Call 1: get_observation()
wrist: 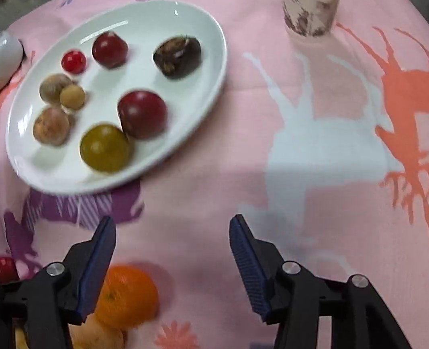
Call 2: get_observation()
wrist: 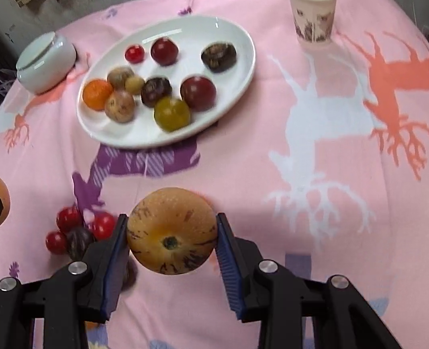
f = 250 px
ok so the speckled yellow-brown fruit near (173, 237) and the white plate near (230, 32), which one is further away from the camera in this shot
The white plate
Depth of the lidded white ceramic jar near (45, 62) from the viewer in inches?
About 13.7 inches
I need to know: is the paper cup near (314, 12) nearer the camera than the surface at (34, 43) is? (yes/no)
Yes
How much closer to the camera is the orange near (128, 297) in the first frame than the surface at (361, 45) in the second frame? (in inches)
5.7 inches
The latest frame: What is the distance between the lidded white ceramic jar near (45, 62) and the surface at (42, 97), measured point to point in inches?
About 3.1 inches
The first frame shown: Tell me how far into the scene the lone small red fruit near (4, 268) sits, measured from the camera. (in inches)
About 6.1 inches
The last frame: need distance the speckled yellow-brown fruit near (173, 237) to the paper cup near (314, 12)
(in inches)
About 11.9 inches
